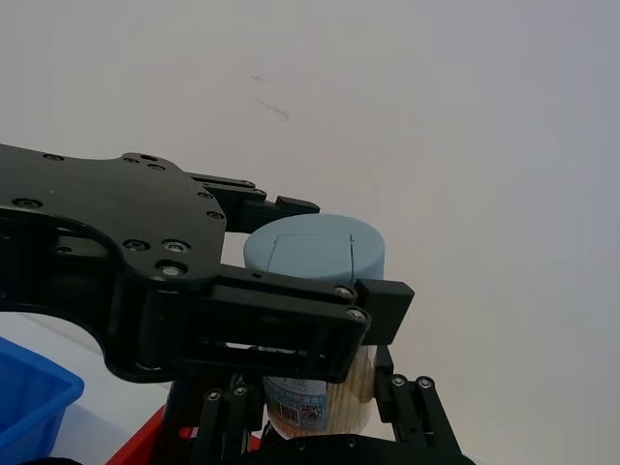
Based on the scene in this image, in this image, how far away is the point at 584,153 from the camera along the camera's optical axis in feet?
1.106

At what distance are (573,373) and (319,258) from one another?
1.262 ft

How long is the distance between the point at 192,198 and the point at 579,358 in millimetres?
408

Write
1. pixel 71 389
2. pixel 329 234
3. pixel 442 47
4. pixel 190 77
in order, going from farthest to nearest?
pixel 190 77, pixel 442 47, pixel 71 389, pixel 329 234

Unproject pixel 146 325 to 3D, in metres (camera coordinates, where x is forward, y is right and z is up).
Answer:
(0.081, -0.034, -0.020)

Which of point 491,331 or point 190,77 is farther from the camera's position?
point 190,77

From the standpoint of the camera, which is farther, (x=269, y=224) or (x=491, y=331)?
(x=491, y=331)

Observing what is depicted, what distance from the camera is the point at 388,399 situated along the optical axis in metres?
0.131

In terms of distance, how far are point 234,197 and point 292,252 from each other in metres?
0.049

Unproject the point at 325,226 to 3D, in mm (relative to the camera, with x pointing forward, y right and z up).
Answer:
(125, 6, 2)

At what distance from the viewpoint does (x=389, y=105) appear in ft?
1.207

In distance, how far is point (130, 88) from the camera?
422 millimetres

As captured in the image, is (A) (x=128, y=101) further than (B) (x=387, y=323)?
Yes

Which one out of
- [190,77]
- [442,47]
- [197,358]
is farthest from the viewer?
[190,77]

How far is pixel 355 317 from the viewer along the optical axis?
3.47 inches

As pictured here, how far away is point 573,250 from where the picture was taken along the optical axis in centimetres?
35.0

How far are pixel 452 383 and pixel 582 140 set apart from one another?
262 mm

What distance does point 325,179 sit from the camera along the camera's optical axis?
391mm

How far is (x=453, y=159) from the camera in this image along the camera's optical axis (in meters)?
0.362

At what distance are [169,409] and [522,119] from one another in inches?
15.42

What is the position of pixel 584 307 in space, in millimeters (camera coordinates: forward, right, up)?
(355, 261, -70)

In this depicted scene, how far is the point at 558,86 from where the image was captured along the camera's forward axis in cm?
33.4

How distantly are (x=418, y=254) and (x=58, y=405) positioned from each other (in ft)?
1.117
